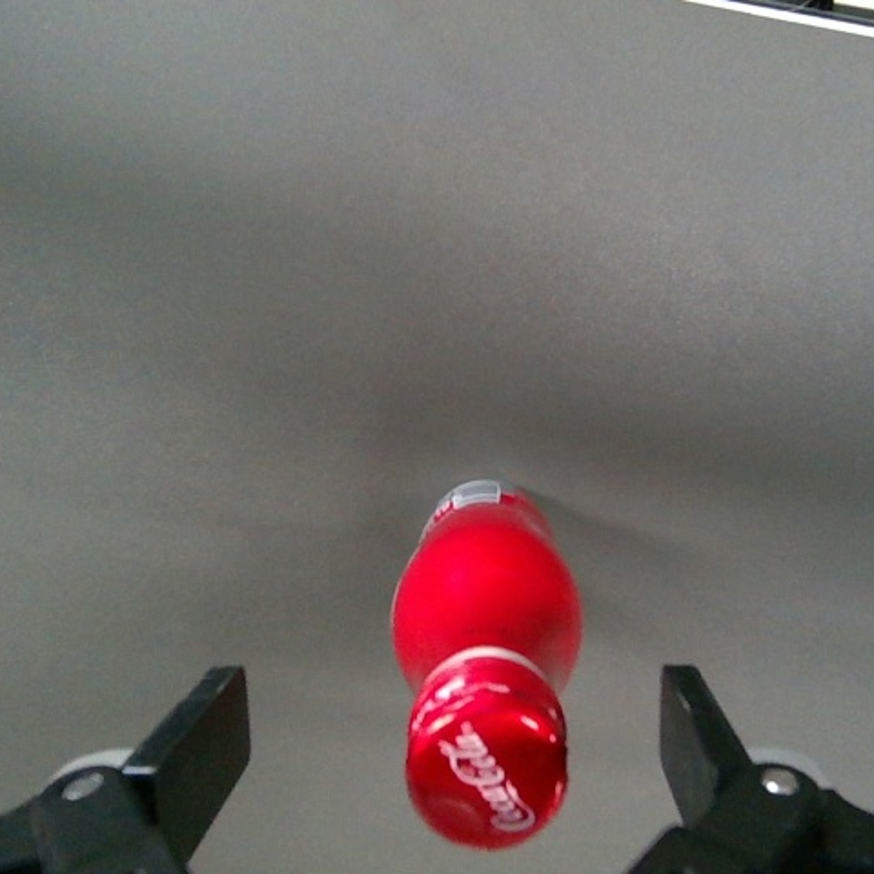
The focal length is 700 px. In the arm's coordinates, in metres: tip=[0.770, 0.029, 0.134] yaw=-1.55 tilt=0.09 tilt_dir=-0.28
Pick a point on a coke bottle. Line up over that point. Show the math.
Coke bottle: pixel (487, 683)
Going straight down, the gripper lands at: (446, 679)
Error right in the image ≈ 0.009 m
Error up in the image ≈ 0.011 m
Image right, in the arm's axes = (cos(yaw), sin(yaw)) = (cos(-1.55), sin(-1.55)) = (0.021, -1.000)
Image up, in the arm's axes = (-sin(yaw), cos(yaw)) = (1.000, 0.021)
Move = error right * image right + error up * image up = 0.009 * (0.021, -1.000) + 0.011 * (1.000, 0.021) = (0.011, -0.009) m
Goal = tip + move = (0.770, 0.029) + (0.011, -0.009) = (0.781, 0.020) m
Length of the move = sqrt(0.011^2 + (-0.009)^2) = 0.014 m
Lined up already (within 0.02 m)? 0.014 < 0.02, so yes
